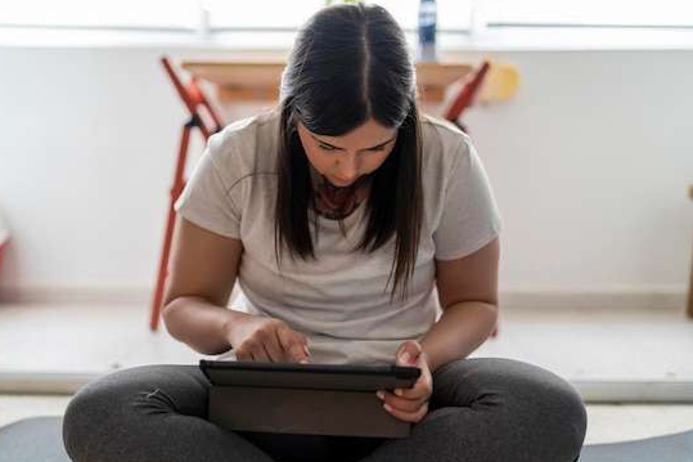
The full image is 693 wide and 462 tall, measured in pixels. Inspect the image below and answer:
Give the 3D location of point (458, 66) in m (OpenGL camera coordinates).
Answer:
(0.26, 0.38, -1.77)

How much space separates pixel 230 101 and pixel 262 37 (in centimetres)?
29

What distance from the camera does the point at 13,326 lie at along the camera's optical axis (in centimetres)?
207

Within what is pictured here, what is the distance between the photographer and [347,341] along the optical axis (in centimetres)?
98

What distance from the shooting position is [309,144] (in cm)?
91

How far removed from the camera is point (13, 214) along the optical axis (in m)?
2.38

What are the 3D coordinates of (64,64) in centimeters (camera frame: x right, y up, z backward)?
(-87, 51, -233)

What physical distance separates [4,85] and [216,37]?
0.67 m

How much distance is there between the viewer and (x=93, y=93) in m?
2.34

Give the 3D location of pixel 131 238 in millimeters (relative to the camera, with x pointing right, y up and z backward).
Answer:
(-675, -24, -2384)

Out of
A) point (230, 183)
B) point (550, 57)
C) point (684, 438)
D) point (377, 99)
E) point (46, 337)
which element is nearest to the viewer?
point (377, 99)

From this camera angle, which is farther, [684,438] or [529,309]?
[529,309]

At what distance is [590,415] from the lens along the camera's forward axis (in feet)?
4.83

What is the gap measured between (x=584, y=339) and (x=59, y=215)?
1.61 metres

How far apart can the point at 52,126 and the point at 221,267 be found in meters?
1.56

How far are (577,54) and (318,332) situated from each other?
1.68 metres

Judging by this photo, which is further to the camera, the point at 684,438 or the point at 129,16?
the point at 129,16

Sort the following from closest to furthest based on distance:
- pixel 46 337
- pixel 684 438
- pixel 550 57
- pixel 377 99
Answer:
pixel 377 99
pixel 684 438
pixel 46 337
pixel 550 57

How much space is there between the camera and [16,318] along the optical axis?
2.17 m

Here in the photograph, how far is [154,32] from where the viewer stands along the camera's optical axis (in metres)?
2.48

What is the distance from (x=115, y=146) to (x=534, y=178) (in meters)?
1.31

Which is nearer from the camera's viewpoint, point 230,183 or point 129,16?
point 230,183

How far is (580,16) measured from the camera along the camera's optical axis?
250 cm
